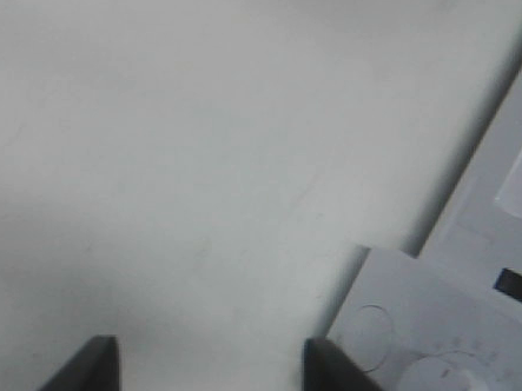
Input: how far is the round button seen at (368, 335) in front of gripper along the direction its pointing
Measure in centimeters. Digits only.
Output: 18.3
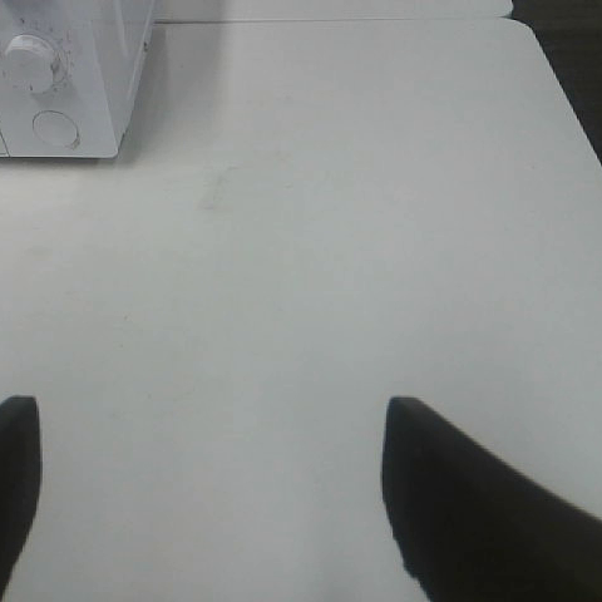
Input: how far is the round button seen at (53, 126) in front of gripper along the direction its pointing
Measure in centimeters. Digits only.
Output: 41.2
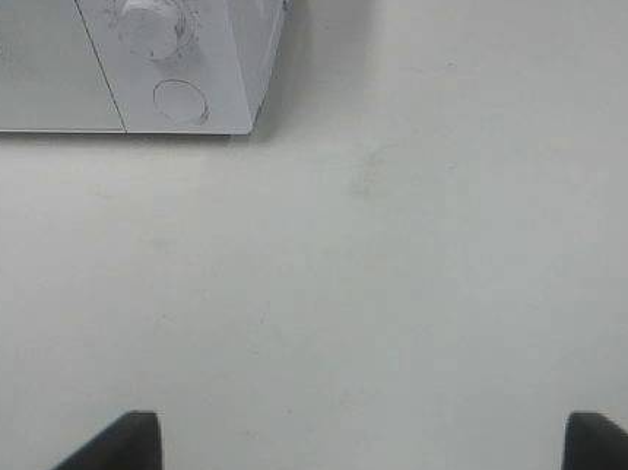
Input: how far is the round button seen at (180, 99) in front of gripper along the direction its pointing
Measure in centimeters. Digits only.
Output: 41.2
